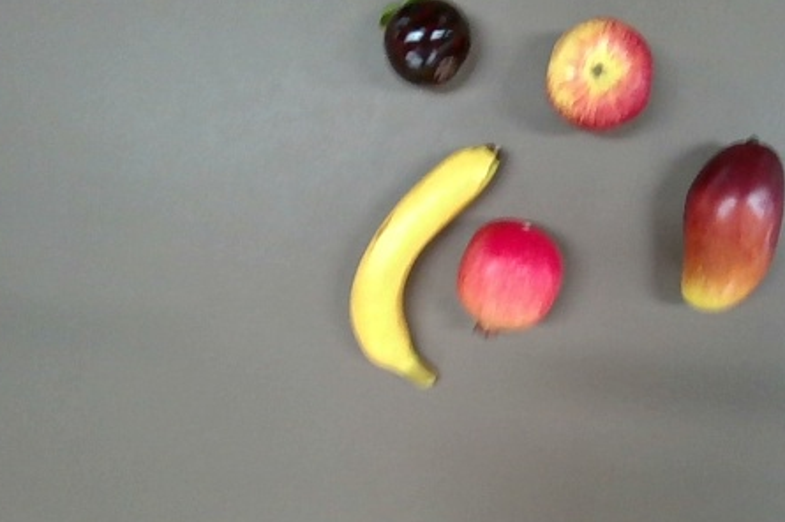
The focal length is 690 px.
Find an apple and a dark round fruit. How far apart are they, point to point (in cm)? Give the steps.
Apple: at (600, 66), depth ≈ 44.3 cm
Dark round fruit: at (429, 30), depth ≈ 45.6 cm
Offset across the image ≈ 11.6 cm
Depth offset = 45.6 − 44.3 = 1.3 cm
Distance = √(offset across the image² + depth offset²) = √(11.6² + 1.3²) = 11.7 cm
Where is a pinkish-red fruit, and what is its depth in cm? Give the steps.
Location: (510, 270)
Opposite edges: (510, 219), (510, 330)
Size in pixels = 330 − 219 = 111 px
True size ≈ 7.8 cm
Distance from the camera = focal length × true size ÷ size in pixels = 690 × 7.8 ÷ 111 = 48.5 cm
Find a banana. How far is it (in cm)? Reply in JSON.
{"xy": [459, 177], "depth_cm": 48.6}
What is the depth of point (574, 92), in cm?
44.7
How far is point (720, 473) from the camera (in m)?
0.559
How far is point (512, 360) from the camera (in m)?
0.549
